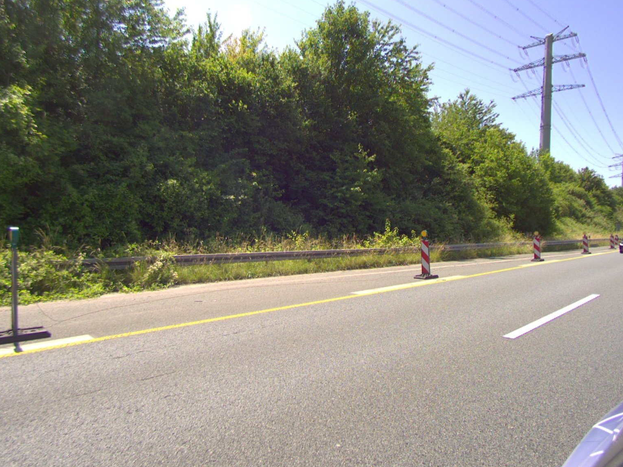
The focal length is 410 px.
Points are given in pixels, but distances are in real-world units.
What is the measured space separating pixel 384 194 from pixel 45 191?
16.3 metres

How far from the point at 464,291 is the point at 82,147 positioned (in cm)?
1328

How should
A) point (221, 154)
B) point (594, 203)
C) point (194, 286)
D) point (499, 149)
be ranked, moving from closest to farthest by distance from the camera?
point (194, 286) → point (221, 154) → point (499, 149) → point (594, 203)

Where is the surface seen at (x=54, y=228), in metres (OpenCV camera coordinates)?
(-7.28, -0.14, 10.99)

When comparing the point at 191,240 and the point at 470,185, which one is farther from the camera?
the point at 470,185

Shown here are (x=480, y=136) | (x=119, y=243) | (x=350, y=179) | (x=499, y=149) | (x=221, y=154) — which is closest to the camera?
(x=119, y=243)

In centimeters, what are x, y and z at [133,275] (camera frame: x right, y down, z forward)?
(-458, 104, 1013)

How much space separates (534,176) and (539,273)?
26440mm

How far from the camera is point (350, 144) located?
25.8 meters

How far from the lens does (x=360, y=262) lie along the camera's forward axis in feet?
54.1

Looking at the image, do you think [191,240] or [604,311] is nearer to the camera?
[604,311]

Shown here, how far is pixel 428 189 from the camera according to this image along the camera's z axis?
3007 cm

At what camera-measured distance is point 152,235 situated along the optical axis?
46.6 ft

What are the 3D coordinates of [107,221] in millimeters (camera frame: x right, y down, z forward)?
(-6467, -378, 12429)

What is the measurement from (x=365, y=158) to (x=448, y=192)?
824cm

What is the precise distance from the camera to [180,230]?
49.6ft

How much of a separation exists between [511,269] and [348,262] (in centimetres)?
611

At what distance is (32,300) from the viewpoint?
26.1ft

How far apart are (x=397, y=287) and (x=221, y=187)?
9.68 metres

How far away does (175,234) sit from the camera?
14774mm

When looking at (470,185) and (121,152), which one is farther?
(470,185)

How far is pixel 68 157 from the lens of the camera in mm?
13443

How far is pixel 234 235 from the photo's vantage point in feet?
53.8
